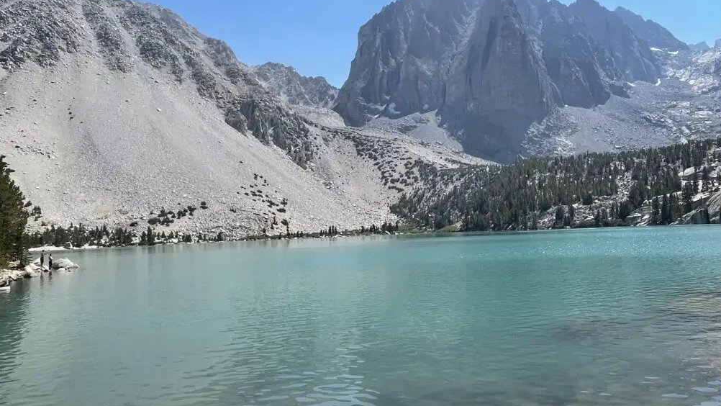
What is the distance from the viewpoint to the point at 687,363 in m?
20.0

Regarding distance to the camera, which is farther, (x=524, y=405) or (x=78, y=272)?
(x=78, y=272)

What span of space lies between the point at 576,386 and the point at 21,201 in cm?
8341

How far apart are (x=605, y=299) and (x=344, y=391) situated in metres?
24.1

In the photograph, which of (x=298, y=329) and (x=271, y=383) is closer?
(x=271, y=383)

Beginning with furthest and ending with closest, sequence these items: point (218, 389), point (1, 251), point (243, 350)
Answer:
point (1, 251)
point (243, 350)
point (218, 389)

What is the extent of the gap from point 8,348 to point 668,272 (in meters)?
51.8

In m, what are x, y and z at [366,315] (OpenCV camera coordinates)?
(0.42, 7.24, 33.79)

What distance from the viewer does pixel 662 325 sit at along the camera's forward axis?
26470 millimetres

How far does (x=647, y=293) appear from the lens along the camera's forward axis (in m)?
37.2

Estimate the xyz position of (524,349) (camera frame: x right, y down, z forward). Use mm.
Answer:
(7374, 6581, 23423)

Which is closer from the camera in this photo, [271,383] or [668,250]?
[271,383]

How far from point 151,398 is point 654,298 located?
31595 mm

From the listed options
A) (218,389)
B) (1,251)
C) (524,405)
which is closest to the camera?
(524,405)

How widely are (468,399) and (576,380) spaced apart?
14.2 ft

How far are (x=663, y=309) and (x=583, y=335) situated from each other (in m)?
8.70

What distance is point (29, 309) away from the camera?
41369 mm

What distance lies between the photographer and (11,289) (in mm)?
55832

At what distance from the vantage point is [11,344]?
29.2 metres

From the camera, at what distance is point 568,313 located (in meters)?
31.2

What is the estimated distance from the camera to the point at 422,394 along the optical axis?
18135 millimetres

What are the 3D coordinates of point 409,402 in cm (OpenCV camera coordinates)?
(162, 660, 1737)

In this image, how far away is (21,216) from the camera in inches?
2889
